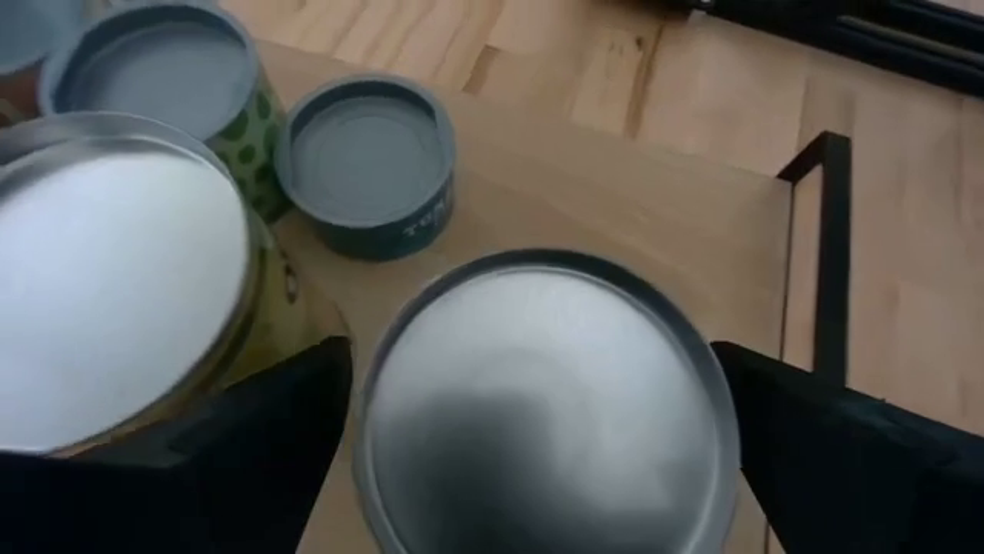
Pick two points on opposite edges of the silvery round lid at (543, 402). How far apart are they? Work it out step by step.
Actual span ~ 6.8 cm
Edge pixels: (366, 402), (731, 402)
Span in pixels = 731 - 366 = 365 px
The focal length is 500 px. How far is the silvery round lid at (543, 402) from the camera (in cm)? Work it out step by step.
Depth = focal length * actual span / span in pixels = 500 * 6.8 / 365 = 9.3 cm
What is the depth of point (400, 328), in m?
0.097
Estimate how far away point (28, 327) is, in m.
0.087
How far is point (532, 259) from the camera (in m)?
0.106
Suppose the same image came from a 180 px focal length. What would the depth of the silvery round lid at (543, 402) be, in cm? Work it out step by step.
Depth = focal length * actual span / span in pixels = 180 * 6.8 / 365 = 3.4 cm
